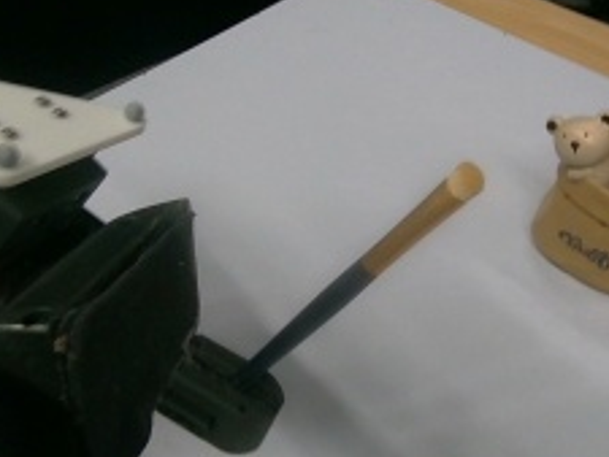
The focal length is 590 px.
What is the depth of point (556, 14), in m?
0.571
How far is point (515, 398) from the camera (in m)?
0.301
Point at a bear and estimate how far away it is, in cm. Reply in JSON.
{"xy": [583, 133], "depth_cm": 28.4}
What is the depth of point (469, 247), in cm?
36.7
